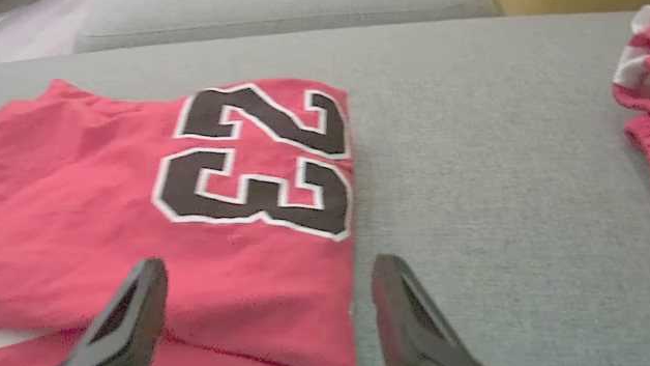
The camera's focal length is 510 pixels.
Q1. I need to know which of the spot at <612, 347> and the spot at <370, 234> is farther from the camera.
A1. spot at <370, 234>

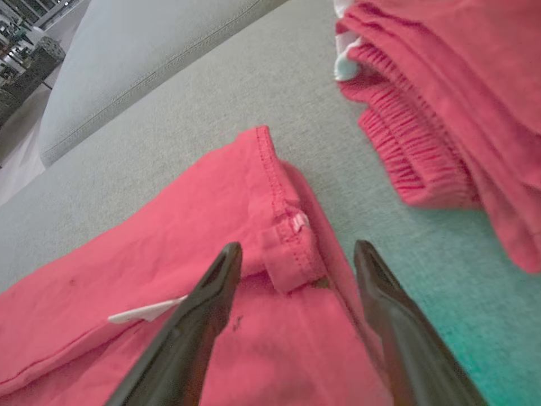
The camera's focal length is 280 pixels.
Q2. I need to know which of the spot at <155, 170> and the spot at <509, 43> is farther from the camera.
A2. spot at <155, 170>

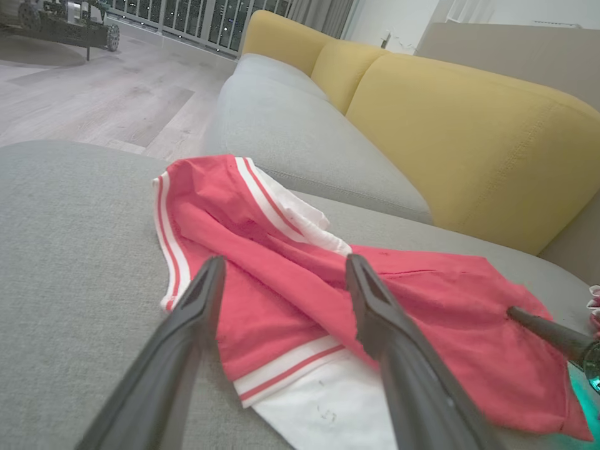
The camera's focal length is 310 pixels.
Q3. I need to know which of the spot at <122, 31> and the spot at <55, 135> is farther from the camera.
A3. spot at <122, 31>

